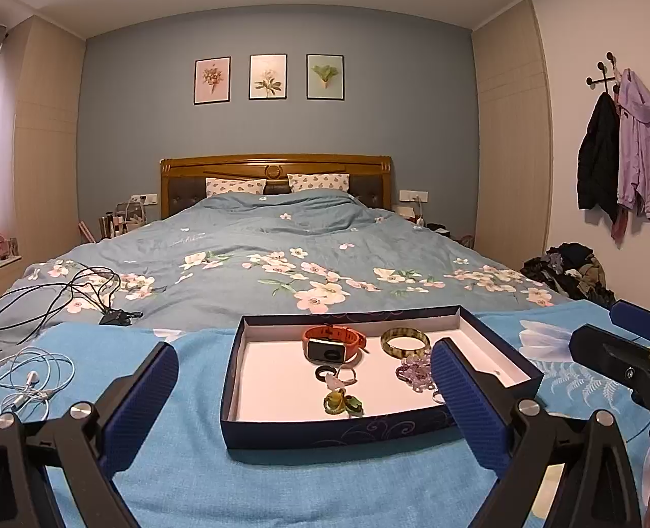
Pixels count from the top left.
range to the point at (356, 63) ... 2.14 metres
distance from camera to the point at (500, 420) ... 0.07 metres
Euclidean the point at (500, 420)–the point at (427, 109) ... 2.72 metres
